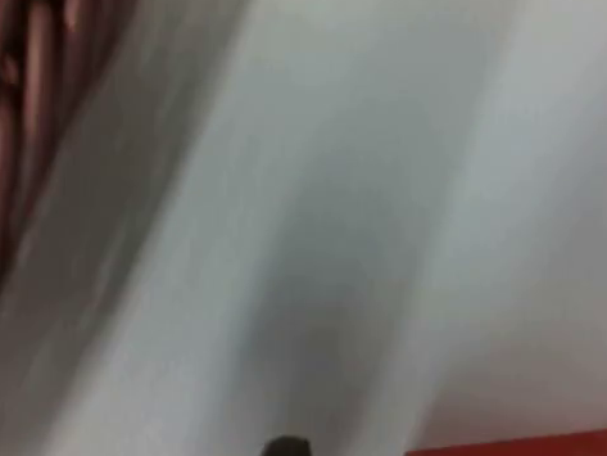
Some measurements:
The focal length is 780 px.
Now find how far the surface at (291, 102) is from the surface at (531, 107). 4.6 cm
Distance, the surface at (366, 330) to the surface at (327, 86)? 4.8 cm
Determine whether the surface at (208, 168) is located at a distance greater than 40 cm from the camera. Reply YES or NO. NO
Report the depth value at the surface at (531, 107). 14.8 cm
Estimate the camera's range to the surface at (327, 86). 15.3 cm
